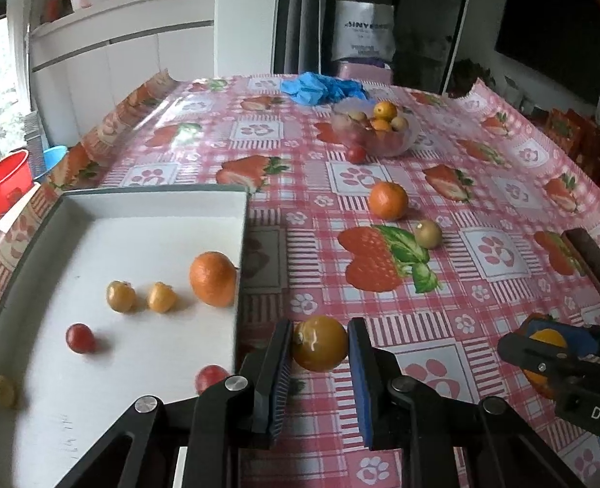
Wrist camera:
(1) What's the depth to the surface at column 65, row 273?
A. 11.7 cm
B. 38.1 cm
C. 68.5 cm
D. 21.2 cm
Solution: D. 21.2 cm
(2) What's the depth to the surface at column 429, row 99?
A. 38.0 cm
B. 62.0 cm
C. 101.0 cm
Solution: B. 62.0 cm
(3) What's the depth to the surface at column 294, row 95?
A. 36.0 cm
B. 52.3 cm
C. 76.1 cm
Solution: B. 52.3 cm
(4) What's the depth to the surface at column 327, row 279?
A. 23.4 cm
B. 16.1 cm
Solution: A. 23.4 cm
